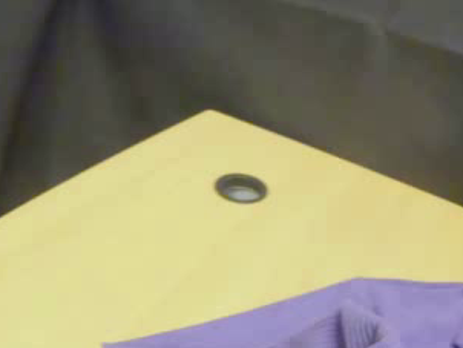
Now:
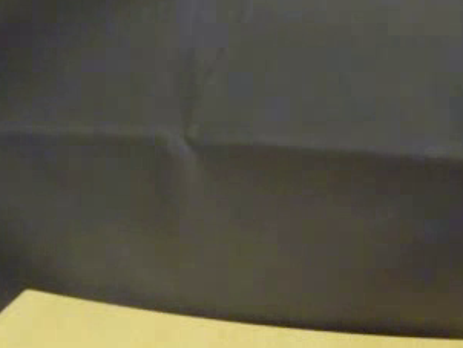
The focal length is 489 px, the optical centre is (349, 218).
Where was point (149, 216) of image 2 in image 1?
[335, 82]
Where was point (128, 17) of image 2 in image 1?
out of view
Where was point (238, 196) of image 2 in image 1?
[413, 83]
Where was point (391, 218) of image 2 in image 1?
out of view
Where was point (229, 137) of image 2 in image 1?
[421, 39]
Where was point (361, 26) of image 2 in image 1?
out of view
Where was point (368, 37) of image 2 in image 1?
out of view
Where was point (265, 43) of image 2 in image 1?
out of view
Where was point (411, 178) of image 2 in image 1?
out of view
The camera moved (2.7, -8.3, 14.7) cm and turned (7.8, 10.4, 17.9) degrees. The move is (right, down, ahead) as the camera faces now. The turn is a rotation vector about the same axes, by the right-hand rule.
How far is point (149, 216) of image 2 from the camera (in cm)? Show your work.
Same point in image 1: (335, 82)
Lens distortion: too large to triangulate
Estimated depth ≈ 46.7 cm
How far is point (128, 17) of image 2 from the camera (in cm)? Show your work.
Same point in image 1: out of view, so can't triangulate
Estimated depth ≈ 40.0 cm
